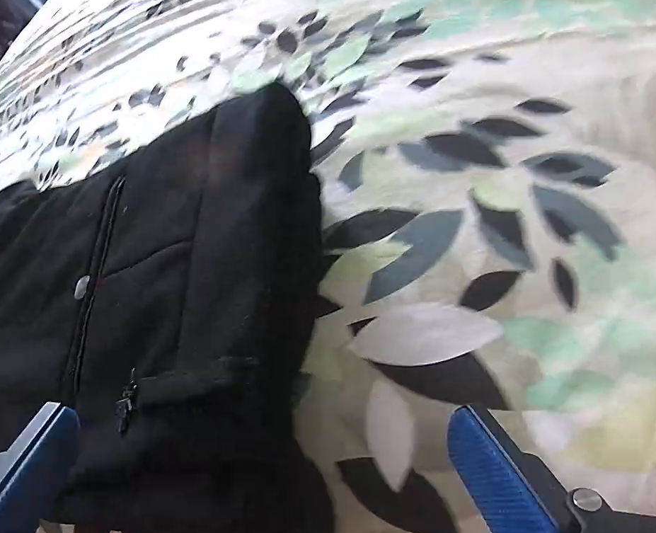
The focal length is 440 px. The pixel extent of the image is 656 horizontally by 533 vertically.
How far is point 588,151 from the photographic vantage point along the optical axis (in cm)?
19.1

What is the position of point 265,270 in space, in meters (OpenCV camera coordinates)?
(-0.021, 0.001, 0.148)

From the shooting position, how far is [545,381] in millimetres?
148

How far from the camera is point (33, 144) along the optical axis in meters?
0.422

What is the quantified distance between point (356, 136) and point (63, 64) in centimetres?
57.3

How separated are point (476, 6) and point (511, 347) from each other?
278 mm

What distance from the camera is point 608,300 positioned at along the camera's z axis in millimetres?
155

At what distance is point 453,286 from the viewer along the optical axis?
17.9cm

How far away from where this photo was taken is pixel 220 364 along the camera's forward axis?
5.02 inches

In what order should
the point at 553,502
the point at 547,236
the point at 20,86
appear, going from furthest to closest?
the point at 20,86
the point at 547,236
the point at 553,502

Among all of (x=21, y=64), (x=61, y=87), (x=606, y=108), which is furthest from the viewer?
(x=21, y=64)

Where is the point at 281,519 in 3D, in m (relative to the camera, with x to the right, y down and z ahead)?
(-0.014, 0.091, 0.138)

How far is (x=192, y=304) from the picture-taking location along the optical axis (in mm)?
145

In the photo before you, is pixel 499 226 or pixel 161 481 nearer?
pixel 161 481

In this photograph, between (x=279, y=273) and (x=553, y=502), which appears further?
(x=279, y=273)

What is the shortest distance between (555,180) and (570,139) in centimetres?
3.1

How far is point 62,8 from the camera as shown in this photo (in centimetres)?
84.5

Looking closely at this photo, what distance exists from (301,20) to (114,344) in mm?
332

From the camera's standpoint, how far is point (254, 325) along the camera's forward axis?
13.7 centimetres

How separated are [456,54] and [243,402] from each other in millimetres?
258

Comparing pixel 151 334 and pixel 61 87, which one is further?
pixel 61 87

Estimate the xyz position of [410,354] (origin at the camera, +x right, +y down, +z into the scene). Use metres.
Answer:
(0.033, 0.034, 0.169)
